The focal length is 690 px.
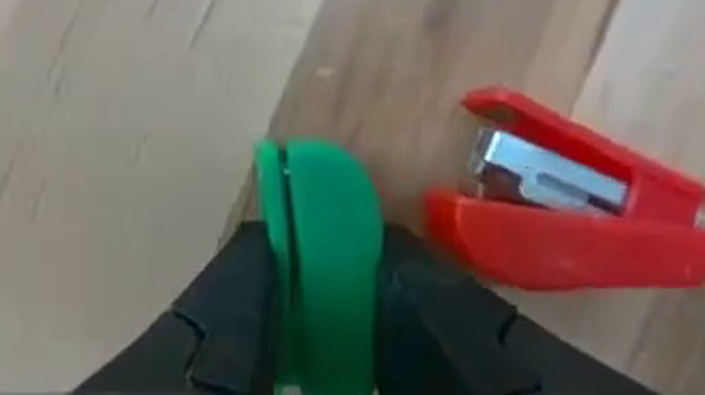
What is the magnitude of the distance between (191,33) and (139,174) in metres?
0.023

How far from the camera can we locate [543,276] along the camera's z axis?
99mm

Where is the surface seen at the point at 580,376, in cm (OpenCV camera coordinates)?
(2.0, 1.6, 6.7)

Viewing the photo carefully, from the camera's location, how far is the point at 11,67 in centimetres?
9.9

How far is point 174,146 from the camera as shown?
0.344 feet

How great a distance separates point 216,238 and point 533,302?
5.2 cm

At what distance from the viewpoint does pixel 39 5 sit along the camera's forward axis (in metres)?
0.098

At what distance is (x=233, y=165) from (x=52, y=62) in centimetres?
3.2

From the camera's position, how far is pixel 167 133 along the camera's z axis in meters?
0.104

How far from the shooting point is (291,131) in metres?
0.108

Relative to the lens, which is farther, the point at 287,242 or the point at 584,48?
the point at 584,48

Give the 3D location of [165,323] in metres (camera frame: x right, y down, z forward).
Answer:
(-0.020, 0.013, 0.071)

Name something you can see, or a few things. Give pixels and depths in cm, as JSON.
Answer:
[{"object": "small red stapler", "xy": [569, 203], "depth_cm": 10.2}, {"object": "small green roll", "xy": [315, 272], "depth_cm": 9.2}]

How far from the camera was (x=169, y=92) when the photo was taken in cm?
10.4

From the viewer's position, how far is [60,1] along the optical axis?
0.099 metres

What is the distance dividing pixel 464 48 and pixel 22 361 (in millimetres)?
86
